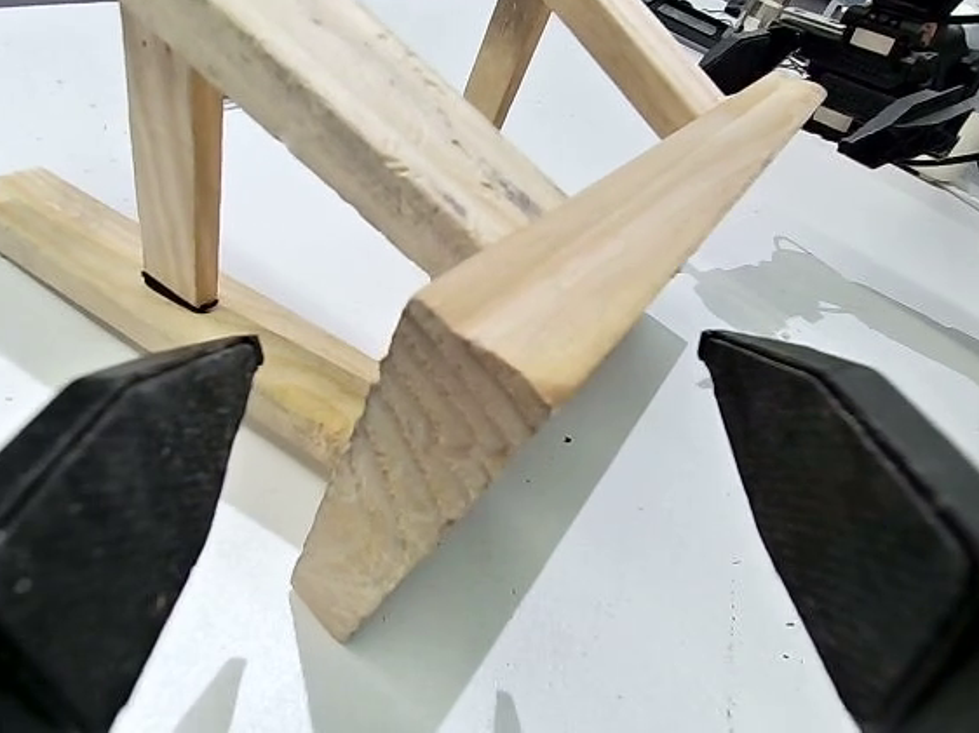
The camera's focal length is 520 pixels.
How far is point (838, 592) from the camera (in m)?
0.066
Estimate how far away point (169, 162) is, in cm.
16.0
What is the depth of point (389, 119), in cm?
10.9
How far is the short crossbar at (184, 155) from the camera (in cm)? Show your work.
Physical size ≈ 2.7 cm
Endpoints: (134, 160), (222, 153)
Apparent size = √((222 − 134)² + (160 − 153)²) = 88 px
Distance = focal length × physical size ÷ apparent size = 520 × 2.7 ÷ 88 = 16.0 cm
